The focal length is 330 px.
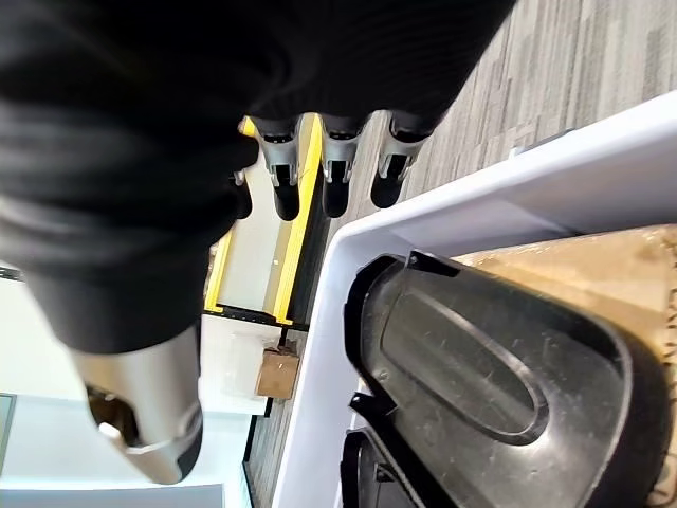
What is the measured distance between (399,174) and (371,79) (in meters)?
0.083

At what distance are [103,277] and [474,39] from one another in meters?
0.081

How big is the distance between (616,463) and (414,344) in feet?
0.422

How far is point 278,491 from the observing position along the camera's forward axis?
0.436m

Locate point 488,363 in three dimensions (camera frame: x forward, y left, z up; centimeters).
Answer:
(18.8, -9.3, -5.2)

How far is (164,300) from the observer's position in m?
0.066

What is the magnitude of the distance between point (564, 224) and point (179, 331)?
9.12 inches

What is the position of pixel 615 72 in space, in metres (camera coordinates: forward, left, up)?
(0.659, -0.587, 0.397)

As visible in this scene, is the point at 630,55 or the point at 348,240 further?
the point at 630,55

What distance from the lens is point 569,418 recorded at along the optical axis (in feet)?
0.478

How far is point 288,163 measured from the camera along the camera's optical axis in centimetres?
14.6

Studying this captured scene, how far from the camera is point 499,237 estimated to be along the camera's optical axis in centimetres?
25.8

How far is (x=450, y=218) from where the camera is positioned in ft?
0.860

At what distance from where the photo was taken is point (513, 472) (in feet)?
0.531

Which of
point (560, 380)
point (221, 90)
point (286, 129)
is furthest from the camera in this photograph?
point (560, 380)

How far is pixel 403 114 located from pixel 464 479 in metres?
0.187

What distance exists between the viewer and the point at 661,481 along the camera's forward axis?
0.127 meters

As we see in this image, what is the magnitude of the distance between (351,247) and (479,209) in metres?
0.175

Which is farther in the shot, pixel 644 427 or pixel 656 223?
pixel 656 223

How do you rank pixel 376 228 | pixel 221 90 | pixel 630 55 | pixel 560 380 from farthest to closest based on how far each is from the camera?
pixel 630 55 > pixel 376 228 > pixel 560 380 > pixel 221 90

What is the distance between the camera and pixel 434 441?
0.655 feet

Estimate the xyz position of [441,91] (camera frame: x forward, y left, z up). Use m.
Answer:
(0.078, -0.028, 0.042)

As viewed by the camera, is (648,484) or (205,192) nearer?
(205,192)
